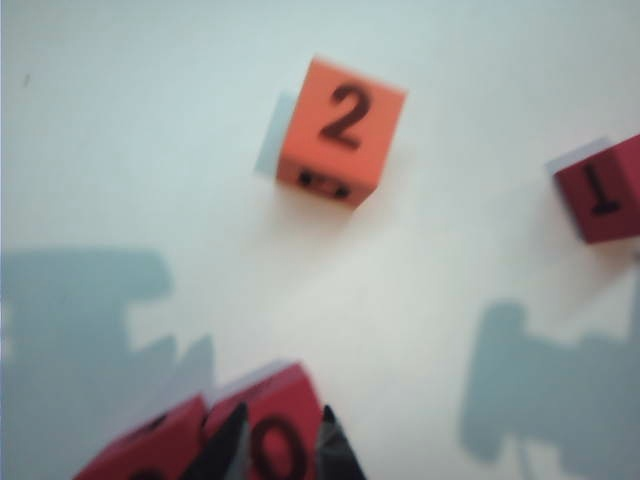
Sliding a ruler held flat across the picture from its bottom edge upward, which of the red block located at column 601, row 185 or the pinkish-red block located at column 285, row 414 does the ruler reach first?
the pinkish-red block
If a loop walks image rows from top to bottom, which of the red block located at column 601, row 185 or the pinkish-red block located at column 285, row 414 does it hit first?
the red block
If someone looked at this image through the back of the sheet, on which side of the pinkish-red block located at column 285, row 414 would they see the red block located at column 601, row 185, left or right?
left
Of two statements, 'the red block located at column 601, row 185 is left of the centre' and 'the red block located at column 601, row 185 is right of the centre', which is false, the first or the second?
the first
